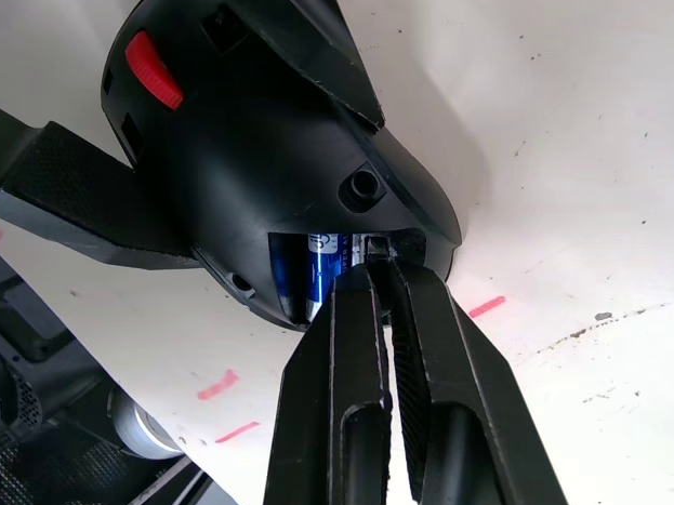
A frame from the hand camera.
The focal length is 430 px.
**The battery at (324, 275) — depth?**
4.3 inches

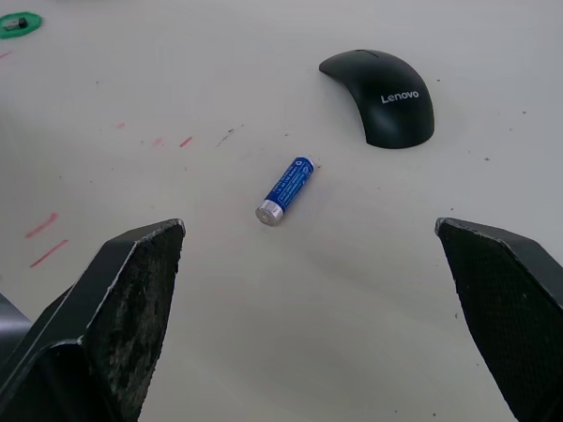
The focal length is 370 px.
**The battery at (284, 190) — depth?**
8.4 inches

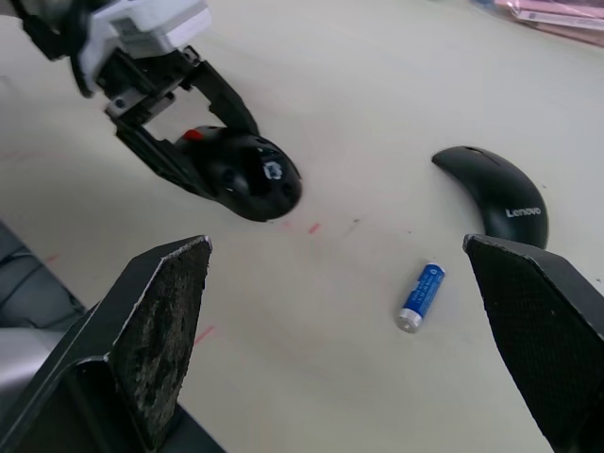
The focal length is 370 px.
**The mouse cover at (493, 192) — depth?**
10.3 inches

